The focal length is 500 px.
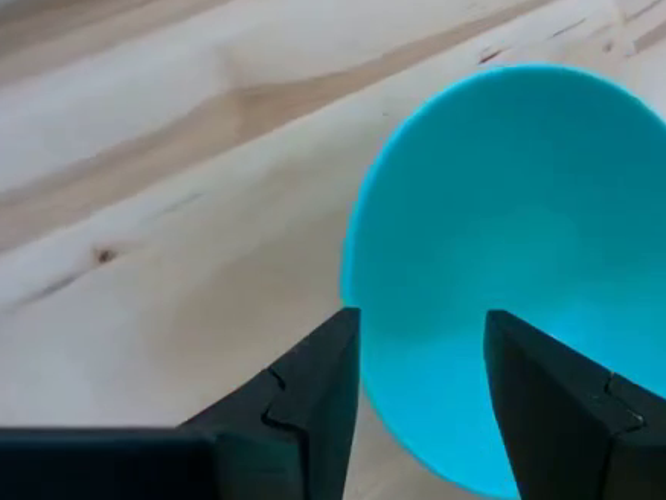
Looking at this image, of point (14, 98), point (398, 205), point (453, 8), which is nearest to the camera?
point (398, 205)

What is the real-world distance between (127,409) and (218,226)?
0.275ft

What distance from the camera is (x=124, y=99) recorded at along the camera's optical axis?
21.3cm

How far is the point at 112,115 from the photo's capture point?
212 millimetres

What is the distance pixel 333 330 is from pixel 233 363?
138 millimetres

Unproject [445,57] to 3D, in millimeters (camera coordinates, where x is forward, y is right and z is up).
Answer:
(236, 55, 94)

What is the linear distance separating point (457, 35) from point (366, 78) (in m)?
0.053

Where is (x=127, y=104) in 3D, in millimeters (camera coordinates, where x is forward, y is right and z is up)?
(213, -84, 60)

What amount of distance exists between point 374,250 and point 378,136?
0.256 ft

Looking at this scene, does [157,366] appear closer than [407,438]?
No

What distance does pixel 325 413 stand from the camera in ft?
0.224

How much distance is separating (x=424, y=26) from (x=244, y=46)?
0.281 ft

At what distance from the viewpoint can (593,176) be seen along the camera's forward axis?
0.648ft

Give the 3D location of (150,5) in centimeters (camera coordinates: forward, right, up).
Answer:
(21.5, -7.6, 10.3)

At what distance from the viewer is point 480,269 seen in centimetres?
22.0

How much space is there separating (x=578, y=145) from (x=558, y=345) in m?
0.134

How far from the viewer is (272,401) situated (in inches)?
2.63

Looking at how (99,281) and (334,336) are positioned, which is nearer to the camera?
(334,336)

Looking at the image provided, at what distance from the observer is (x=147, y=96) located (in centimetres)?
21.5

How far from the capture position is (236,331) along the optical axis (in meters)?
0.219

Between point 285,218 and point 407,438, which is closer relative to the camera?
point 407,438

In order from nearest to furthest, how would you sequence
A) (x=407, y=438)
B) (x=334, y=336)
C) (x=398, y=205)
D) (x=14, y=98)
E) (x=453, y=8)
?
(x=334, y=336) < (x=407, y=438) < (x=398, y=205) < (x=14, y=98) < (x=453, y=8)

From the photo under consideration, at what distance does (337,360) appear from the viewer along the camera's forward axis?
79 mm
